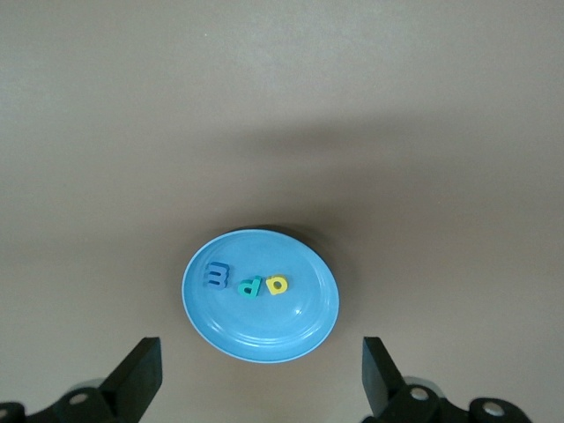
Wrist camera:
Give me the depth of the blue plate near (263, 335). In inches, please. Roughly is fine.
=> 18 in
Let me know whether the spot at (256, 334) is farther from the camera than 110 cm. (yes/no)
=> No
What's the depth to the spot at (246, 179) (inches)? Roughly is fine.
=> 16 in
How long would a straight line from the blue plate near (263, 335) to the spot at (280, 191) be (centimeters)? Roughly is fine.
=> 20 cm
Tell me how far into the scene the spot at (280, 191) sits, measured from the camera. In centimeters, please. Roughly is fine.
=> 40 cm
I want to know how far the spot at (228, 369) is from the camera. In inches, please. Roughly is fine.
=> 20 in
